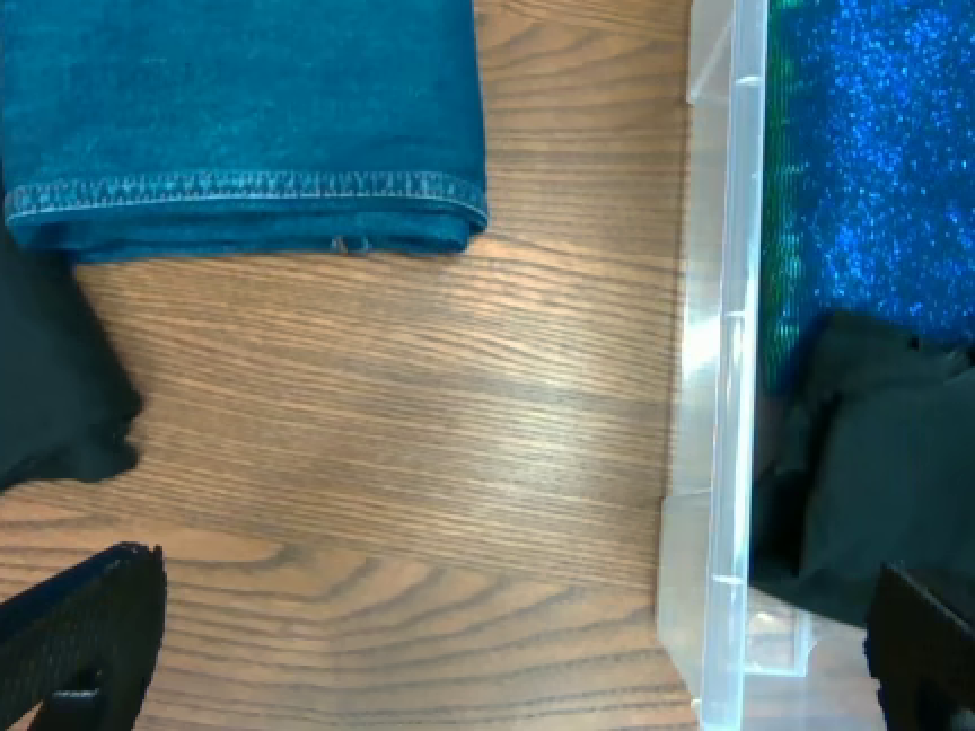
Q: Is the Euclidean distance from the gripper fingertips to the blue denim cloth at 242,111 greater than 60 cm? Return JSON.
A: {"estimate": false}
Q: Left or right: which way does the sparkly blue-green cloth at 973,213 travel to reach the blue denim cloth at 242,111 in this shot? Return JSON.
A: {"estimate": "left"}
Q: After a forward step of 14 cm, would the gripper's fingertips sit short of the sparkly blue-green cloth at 973,213? Return JSON.
A: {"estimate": true}
